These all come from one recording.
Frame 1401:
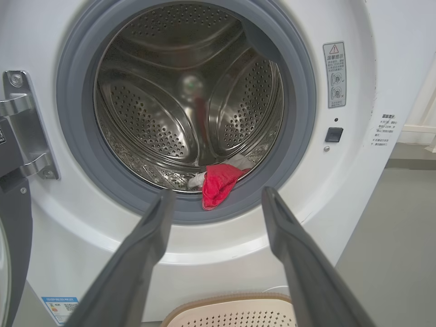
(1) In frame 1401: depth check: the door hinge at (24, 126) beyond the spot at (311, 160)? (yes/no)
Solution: No
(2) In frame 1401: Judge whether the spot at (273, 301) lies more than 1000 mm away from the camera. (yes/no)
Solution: No
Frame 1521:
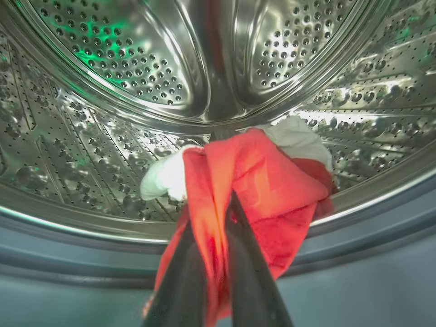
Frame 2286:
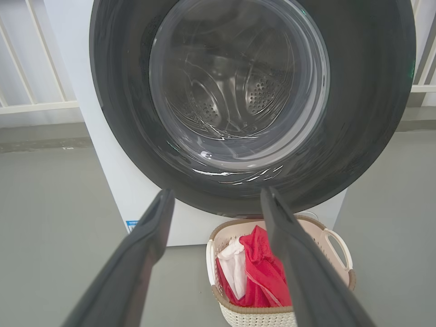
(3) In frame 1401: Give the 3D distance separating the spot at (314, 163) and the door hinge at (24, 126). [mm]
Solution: Just about 402 mm.
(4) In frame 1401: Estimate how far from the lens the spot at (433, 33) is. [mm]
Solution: I'd estimate 263 mm.
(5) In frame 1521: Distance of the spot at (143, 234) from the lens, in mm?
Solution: Roughly 160 mm.
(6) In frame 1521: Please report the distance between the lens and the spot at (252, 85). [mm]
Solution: About 373 mm from the camera.
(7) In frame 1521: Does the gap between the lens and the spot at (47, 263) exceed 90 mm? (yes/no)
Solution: Yes
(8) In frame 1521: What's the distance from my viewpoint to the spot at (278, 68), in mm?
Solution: 351 mm from the camera.
